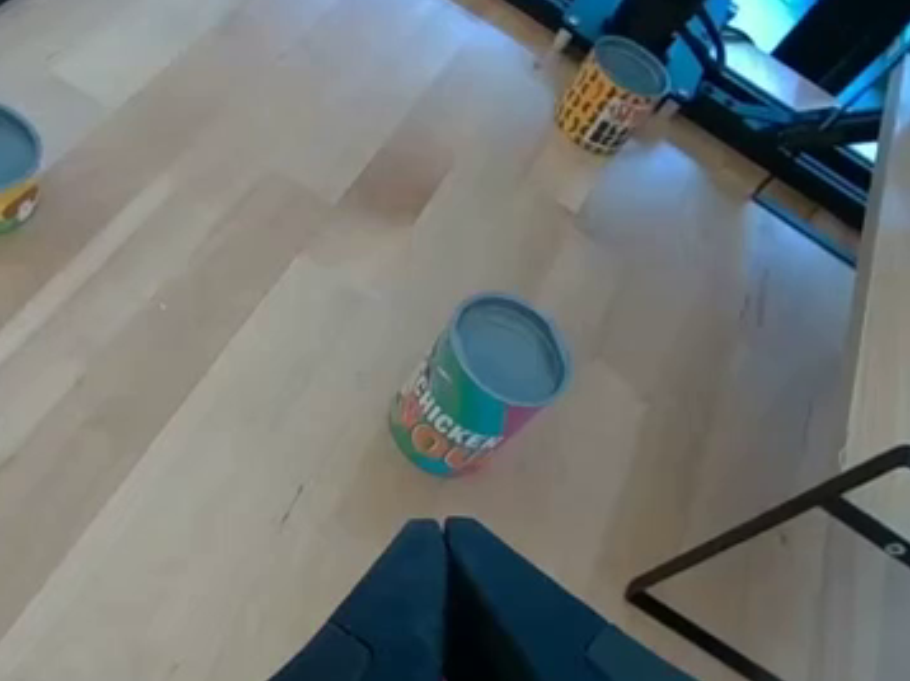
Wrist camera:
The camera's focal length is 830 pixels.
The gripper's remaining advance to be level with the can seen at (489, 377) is 0.278 m.
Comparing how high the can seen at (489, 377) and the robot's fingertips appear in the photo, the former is higher.
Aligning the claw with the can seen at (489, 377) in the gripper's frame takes 0.051 m right and 0.063 m down.
